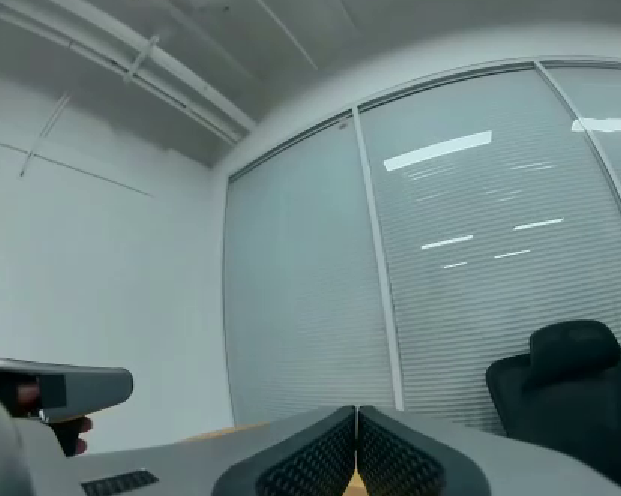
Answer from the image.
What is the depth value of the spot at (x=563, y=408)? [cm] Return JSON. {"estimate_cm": 26.3}
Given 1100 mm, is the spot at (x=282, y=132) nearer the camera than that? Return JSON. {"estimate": false}
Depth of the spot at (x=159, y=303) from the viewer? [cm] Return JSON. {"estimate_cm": 114.2}
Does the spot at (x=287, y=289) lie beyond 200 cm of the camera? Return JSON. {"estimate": false}
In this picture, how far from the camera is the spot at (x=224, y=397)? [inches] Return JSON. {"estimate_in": 45.3}
